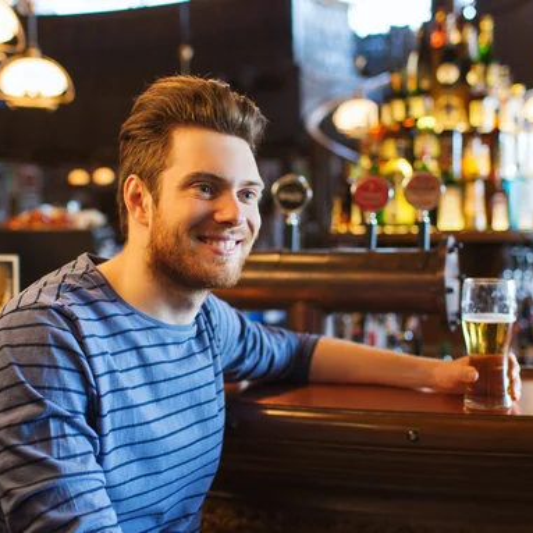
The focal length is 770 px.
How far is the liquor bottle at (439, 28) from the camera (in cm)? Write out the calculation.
Endpoints: (442, 9), (436, 48)
Actual span ≈ 22.1 cm
Span in the image = √((442 − 436)² + (48 − 9)²) = 39 px
Depth = focal length × actual span / span in the image = 770 × 22.1 / 39 = 436.3 cm
